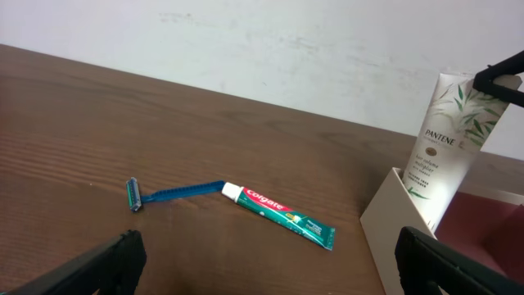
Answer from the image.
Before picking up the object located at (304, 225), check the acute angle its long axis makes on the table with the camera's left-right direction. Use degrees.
Approx. 17 deg
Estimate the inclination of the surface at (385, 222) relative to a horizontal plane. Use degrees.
Approx. 89 deg
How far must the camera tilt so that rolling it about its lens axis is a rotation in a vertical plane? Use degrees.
Approx. 32 deg
